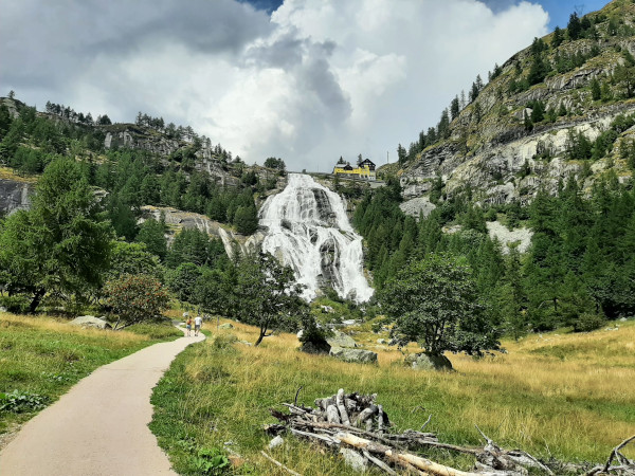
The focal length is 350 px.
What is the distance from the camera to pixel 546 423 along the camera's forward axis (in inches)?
396

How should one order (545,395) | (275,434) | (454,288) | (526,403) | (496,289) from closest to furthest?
(275,434), (526,403), (545,395), (454,288), (496,289)

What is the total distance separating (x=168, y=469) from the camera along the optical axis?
5.58 metres

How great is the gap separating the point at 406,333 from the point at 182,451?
19.8 meters

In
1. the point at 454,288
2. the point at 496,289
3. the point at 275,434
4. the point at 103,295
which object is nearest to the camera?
the point at 275,434

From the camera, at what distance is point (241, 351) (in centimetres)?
1995

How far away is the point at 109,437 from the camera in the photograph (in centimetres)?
668

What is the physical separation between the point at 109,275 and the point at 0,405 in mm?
43175

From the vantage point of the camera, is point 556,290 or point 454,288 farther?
point 556,290

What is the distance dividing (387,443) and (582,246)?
7855cm

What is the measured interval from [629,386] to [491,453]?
53.6 feet

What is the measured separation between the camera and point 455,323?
79.3 feet

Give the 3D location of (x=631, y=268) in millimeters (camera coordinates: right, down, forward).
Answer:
(45428, 4367, 51156)

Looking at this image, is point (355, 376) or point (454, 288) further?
point (454, 288)

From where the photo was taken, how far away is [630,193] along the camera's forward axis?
250 ft

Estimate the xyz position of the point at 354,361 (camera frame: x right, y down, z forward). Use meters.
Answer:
(2.33, 7.87, 22.55)

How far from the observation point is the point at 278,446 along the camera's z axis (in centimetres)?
671

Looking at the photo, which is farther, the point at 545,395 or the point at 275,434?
the point at 545,395

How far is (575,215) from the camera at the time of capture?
75250mm

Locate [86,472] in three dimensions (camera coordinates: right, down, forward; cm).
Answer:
(-344, 349, 526)

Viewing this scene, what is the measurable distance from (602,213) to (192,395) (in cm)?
8615

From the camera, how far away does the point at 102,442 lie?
6.39m

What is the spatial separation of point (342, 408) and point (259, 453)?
1974 mm
